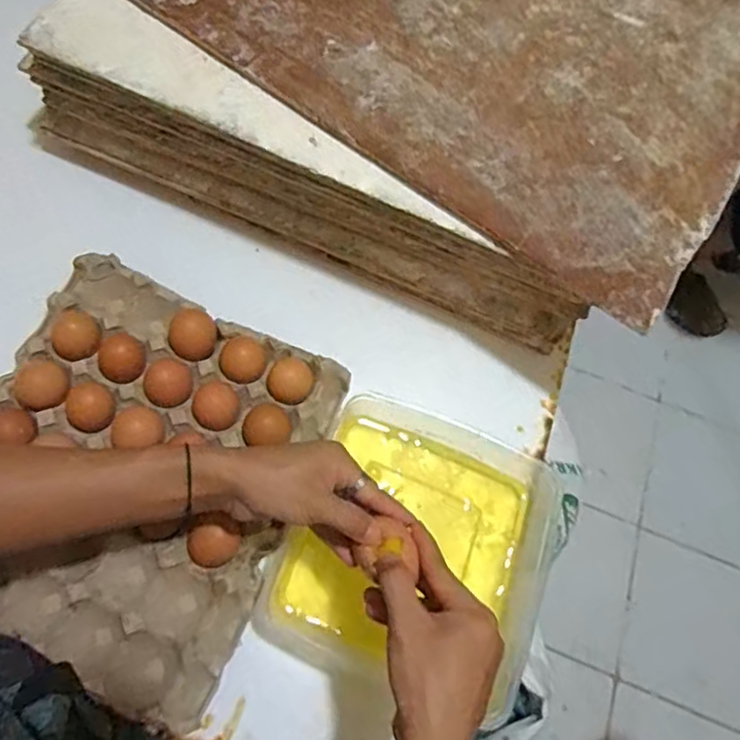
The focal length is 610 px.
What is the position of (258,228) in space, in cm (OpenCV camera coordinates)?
(-12.0, -15.4, 63.4)

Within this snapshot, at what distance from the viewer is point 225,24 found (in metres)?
0.519

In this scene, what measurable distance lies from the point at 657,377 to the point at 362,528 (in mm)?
1311

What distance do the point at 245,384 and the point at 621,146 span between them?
0.400 metres

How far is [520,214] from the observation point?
50.0 centimetres

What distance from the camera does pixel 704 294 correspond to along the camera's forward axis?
1.519m

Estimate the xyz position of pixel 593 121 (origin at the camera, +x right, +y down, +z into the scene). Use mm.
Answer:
(202, -227, 545)

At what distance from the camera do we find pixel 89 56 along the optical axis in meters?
0.494

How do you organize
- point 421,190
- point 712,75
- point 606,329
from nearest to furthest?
point 421,190 → point 712,75 → point 606,329

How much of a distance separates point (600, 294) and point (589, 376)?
3.536 ft

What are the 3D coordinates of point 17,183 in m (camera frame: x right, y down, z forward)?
(-0.537, -0.285, 0.859)

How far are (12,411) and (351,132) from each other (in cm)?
38.3

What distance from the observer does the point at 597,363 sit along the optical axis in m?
1.524

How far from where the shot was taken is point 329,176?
50.6 centimetres

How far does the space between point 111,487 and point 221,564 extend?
0.148 m

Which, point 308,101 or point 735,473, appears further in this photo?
point 735,473

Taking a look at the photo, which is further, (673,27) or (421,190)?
(673,27)

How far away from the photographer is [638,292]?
1.631ft

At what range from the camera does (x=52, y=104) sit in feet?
1.916

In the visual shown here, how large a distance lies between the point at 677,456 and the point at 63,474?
148.6cm

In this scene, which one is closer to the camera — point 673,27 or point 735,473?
point 673,27

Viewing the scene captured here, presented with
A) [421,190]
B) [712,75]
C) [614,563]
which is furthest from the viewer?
[614,563]

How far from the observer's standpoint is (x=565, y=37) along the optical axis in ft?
1.877
